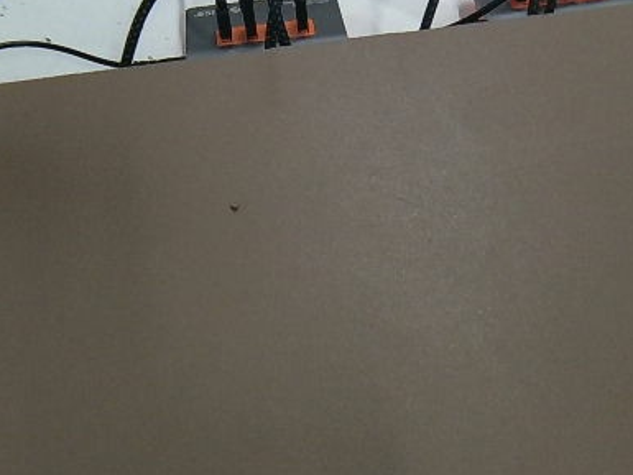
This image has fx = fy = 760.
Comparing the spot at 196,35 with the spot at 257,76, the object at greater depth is the spot at 196,35.
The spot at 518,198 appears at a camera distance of 31 cm.
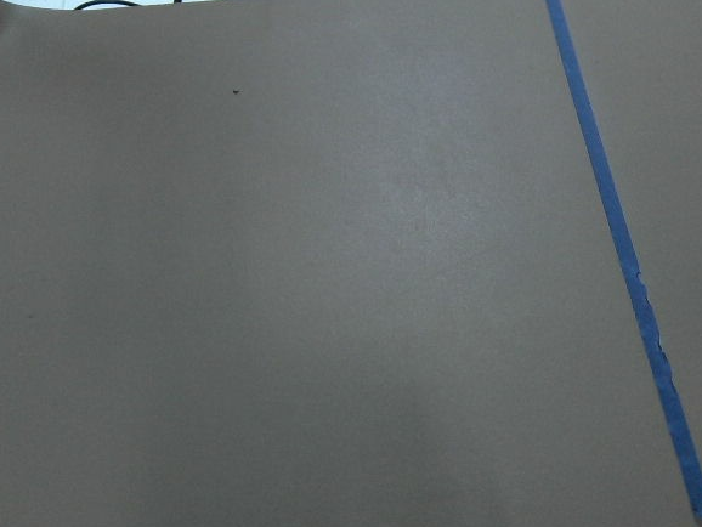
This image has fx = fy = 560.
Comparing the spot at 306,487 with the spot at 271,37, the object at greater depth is the spot at 271,37.
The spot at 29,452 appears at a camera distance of 27 cm.
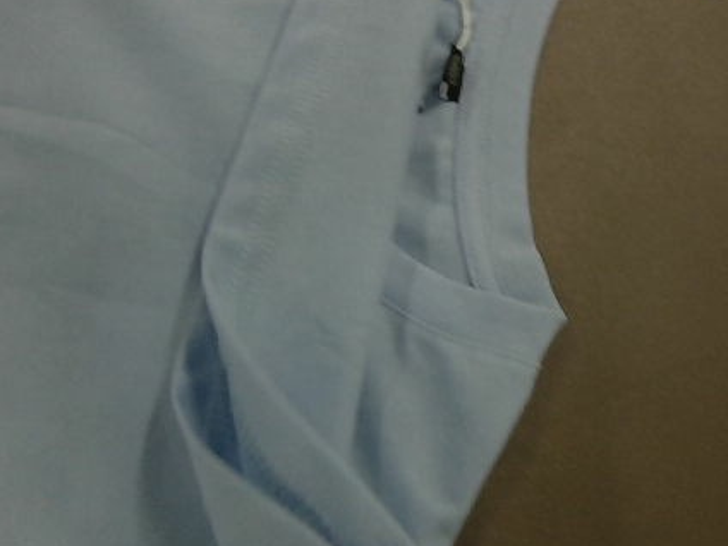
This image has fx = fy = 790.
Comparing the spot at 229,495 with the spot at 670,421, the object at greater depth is the spot at 670,421.
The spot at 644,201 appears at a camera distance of 27 cm.
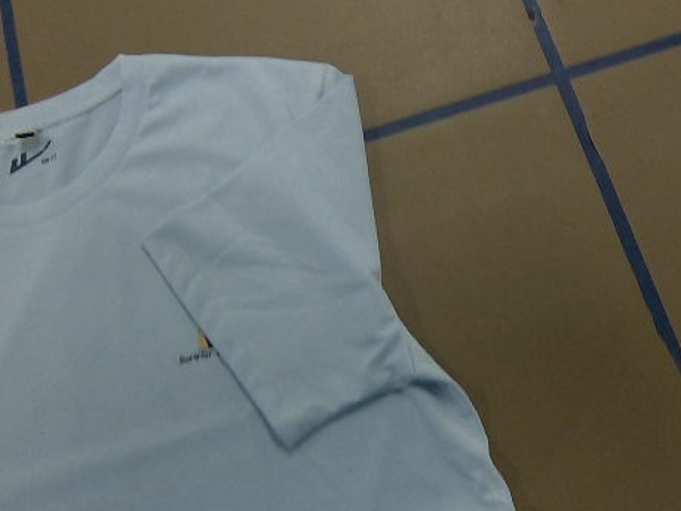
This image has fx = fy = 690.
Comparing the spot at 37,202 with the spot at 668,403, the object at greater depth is the spot at 37,202.
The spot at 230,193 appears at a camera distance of 50 cm.
